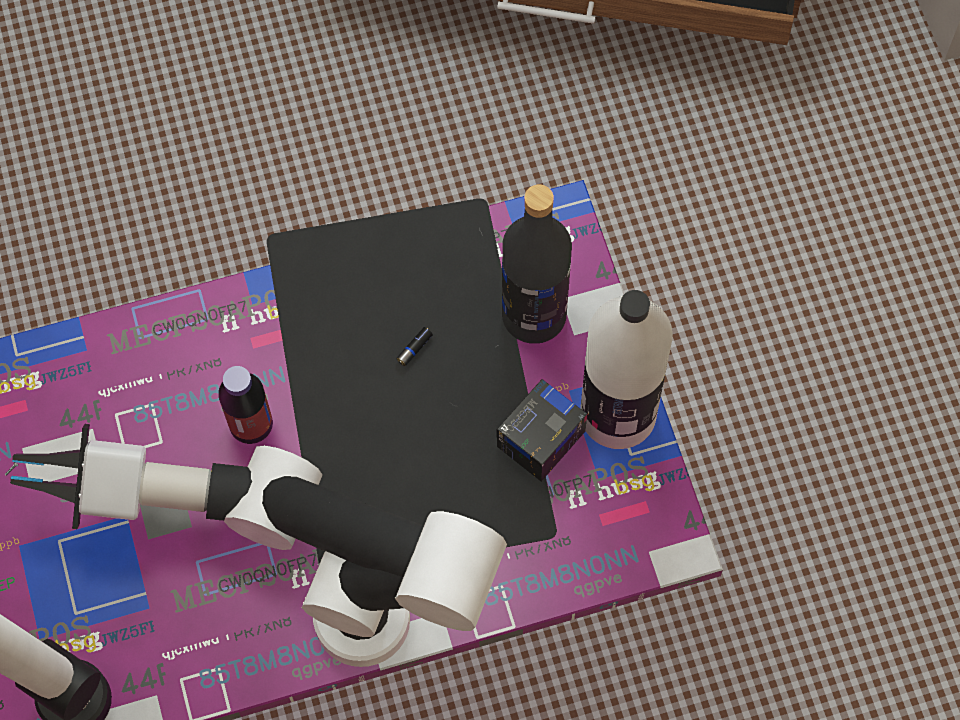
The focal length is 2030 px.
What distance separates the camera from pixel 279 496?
215.1 centimetres

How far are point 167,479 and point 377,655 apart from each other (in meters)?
0.296

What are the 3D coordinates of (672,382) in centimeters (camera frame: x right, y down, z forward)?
(29.8, 3.5, 314.0)

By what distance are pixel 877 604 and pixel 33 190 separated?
4.863 feet

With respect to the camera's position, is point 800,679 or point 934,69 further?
point 934,69

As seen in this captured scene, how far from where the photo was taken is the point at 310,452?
7.599ft

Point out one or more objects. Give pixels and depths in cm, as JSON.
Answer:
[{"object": "battery", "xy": [414, 346], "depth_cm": 235.0}]

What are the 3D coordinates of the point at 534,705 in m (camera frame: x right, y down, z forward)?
(0.079, 0.503, 2.949)

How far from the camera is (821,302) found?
3.189 metres

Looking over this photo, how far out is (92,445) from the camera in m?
2.182

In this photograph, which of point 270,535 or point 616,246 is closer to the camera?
point 270,535

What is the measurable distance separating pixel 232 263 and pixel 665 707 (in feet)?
3.199

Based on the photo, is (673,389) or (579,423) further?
(673,389)

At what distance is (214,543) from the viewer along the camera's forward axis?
2.277 metres

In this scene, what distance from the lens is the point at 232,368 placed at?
220.9cm

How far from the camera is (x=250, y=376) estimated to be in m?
2.230

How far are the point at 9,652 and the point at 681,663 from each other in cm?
132.3

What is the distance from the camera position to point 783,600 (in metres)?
3.006
